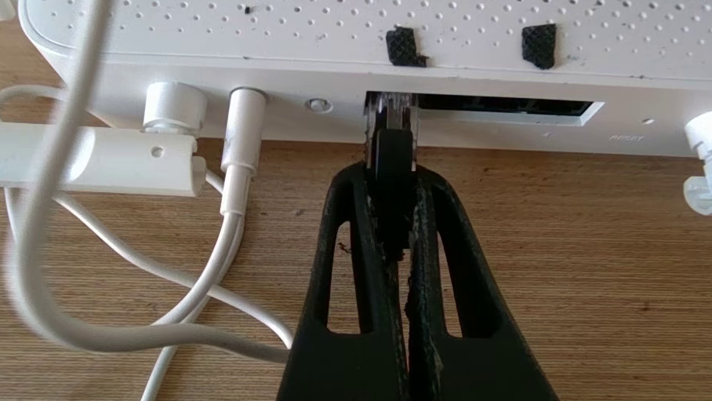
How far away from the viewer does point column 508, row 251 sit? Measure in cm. 15.1 centimetres
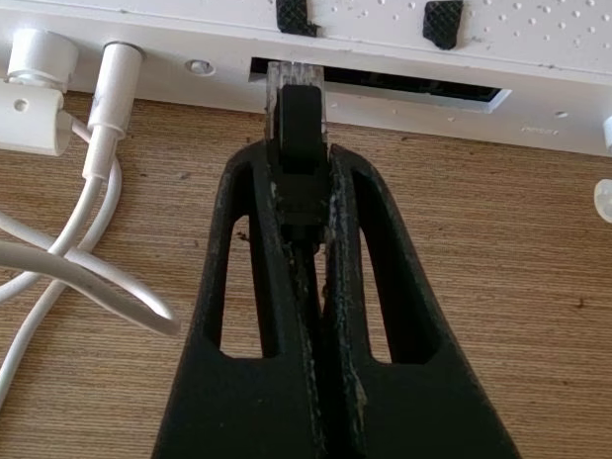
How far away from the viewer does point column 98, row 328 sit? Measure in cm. 14.8 centimetres
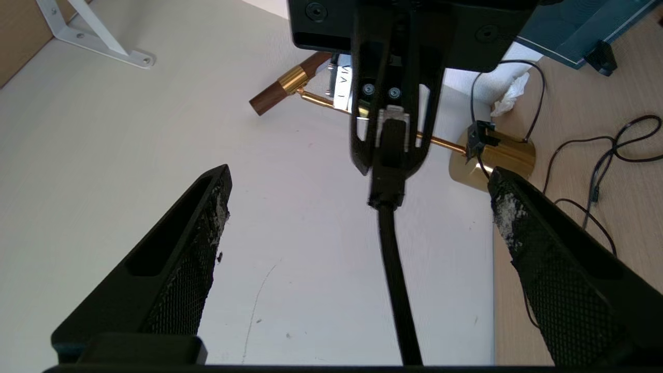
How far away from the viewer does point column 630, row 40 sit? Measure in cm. 50.0 centimetres
